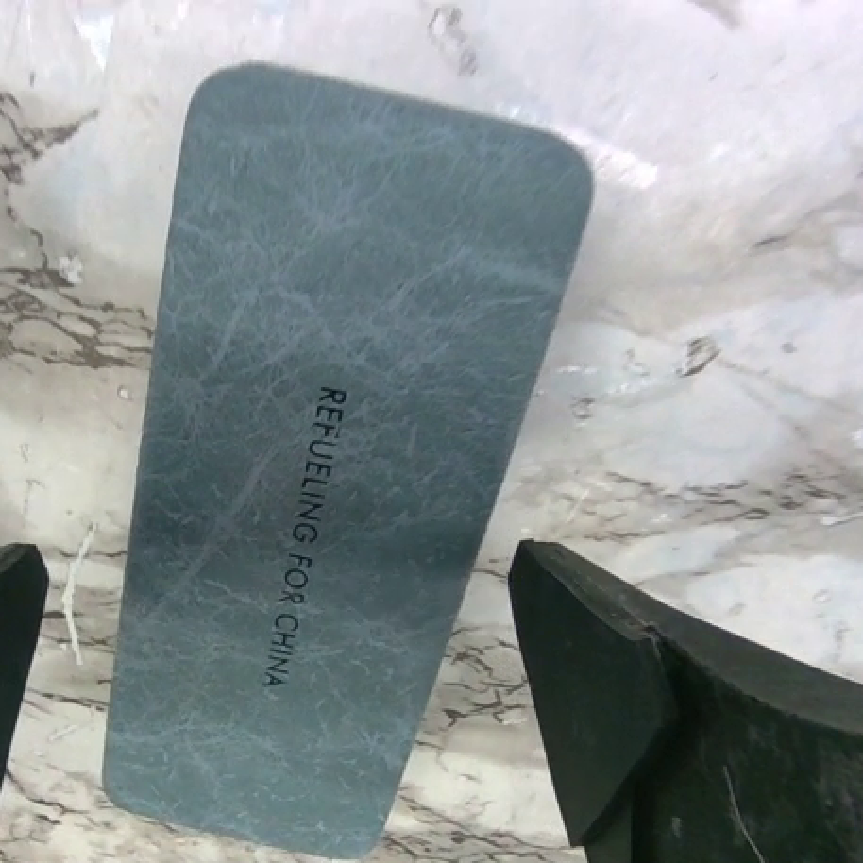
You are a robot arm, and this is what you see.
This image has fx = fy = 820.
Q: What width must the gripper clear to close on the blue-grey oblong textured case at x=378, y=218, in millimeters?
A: ~64 millimeters.
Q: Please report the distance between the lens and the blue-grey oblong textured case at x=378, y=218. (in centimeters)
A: ~12.9 centimeters.
